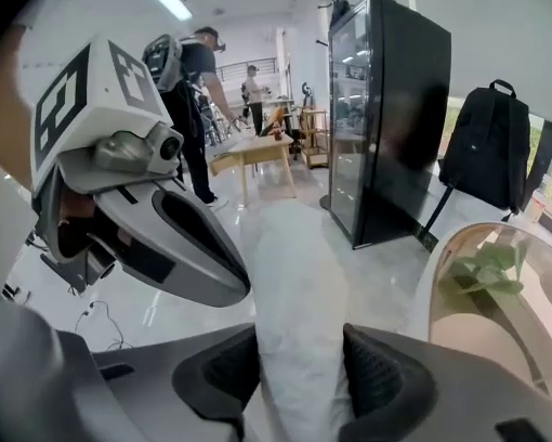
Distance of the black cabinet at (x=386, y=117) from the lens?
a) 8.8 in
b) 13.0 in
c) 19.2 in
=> c)
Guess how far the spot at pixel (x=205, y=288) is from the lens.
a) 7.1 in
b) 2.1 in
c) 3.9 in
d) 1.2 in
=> c)
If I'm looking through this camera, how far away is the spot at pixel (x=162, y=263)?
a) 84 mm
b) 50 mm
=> a)
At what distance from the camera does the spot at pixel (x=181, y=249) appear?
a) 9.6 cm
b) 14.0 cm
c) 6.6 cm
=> a)
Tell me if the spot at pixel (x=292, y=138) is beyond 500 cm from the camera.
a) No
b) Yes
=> a)
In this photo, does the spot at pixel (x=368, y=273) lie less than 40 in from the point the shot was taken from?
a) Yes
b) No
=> a)
